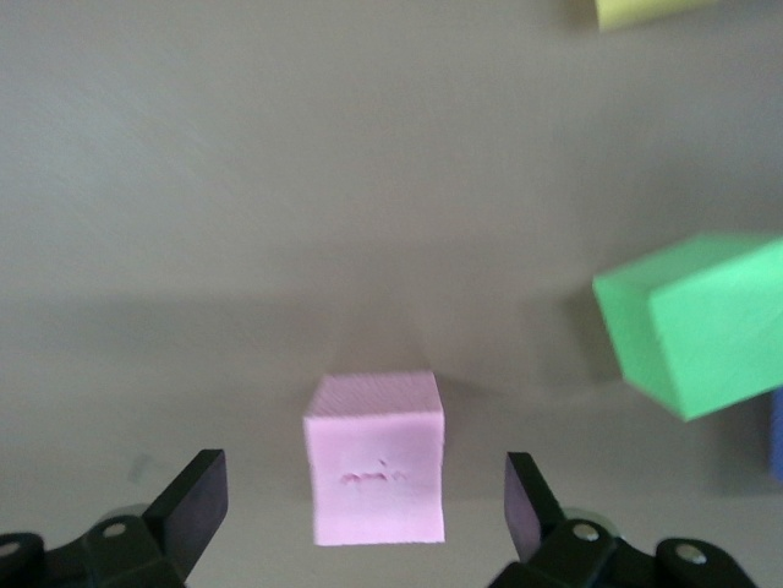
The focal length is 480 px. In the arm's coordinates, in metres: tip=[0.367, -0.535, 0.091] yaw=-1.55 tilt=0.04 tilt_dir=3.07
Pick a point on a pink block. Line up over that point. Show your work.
Pink block: at (373, 425)
Where the gripper would land: (371, 430)
Offset right in the picture: about 0.001 m
Offset up in the picture: about 0.002 m
Picture right, in the arm's axes = (cos(yaw), sin(yaw)) = (cos(-1.55), sin(-1.55)) = (0.021, -1.000)
Picture up, in the arm's axes = (-sin(yaw), cos(yaw)) = (1.000, 0.021)
Move = offset right * picture right + offset up * picture up = 0.001 * (0.021, -1.000) + 0.002 * (1.000, 0.021) = (0.002, -0.001) m
New position = tip + move = (0.367, -0.535) + (0.002, -0.001) = (0.369, -0.536) m
Length of the move = sqrt(0.002^2 + (-0.001)^2) = 0.002 m
Lined up to begin with (within 0.02 m)? 0.002 < 0.02, so yes
